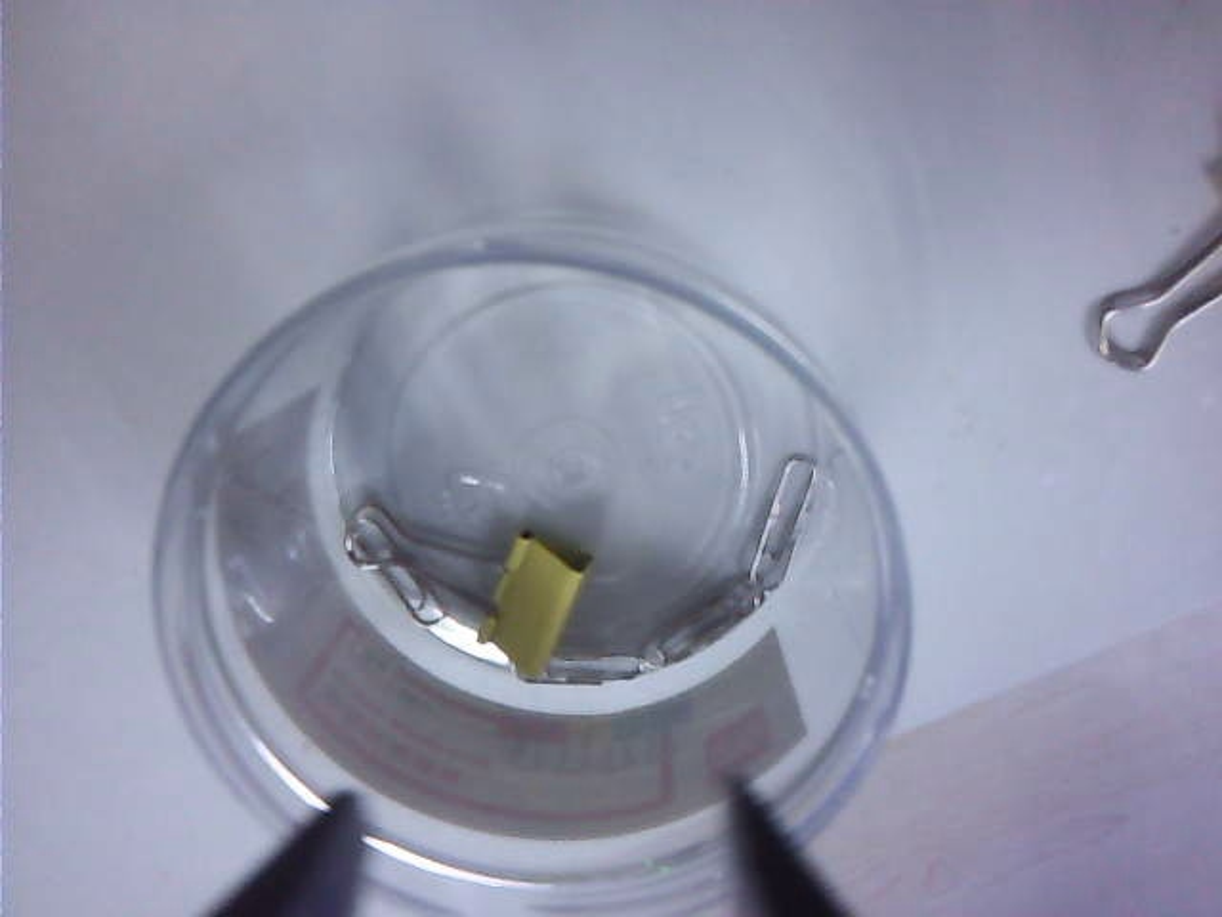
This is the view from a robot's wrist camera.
the yellow clip at 541,581 measured width: 1.6cm
